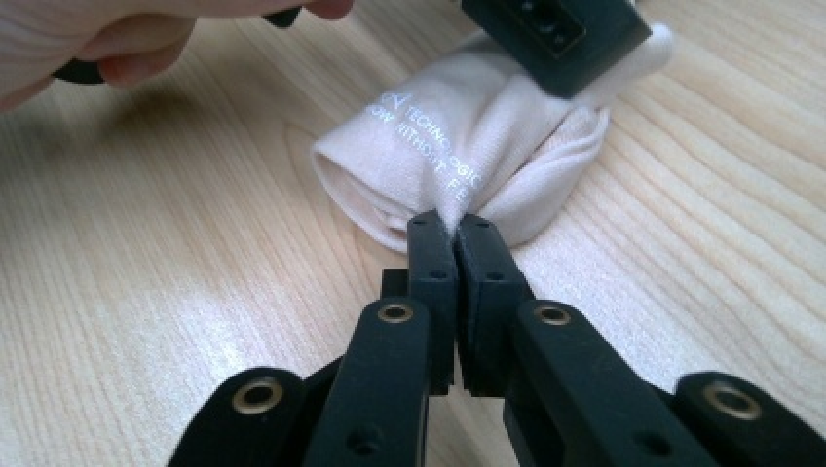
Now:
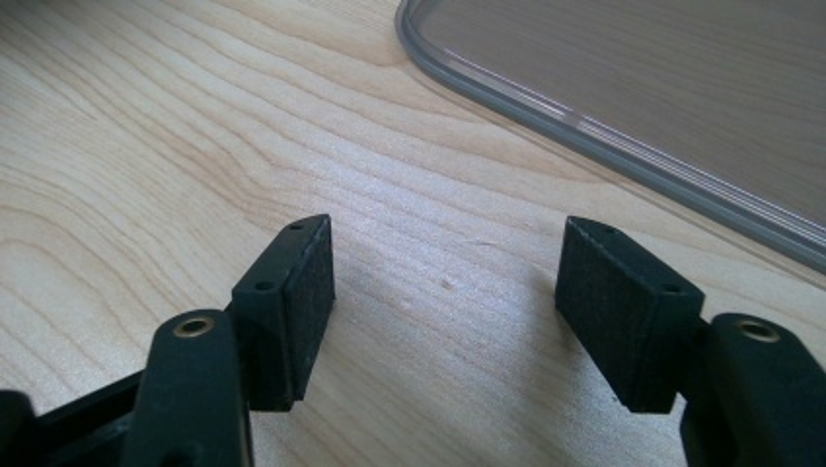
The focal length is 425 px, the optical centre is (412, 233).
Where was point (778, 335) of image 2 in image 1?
on the gripper
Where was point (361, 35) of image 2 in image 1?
out of view
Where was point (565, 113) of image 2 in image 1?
out of view
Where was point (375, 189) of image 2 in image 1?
out of view
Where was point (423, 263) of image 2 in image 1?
out of view
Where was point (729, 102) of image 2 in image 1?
out of view
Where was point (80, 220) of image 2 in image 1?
hidden
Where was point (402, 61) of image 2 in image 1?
out of view
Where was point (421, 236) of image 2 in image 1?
out of view
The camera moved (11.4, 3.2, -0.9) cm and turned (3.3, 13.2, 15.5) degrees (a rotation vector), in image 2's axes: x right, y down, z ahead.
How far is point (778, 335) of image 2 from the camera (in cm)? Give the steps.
Match in image 1: it moves with the camera, so can't triangulate
Estimated depth ≈ 6.0 cm
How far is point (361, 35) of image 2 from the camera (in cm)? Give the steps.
Match in image 1: out of view, so can't triangulate
Estimated depth ≈ 15.7 cm
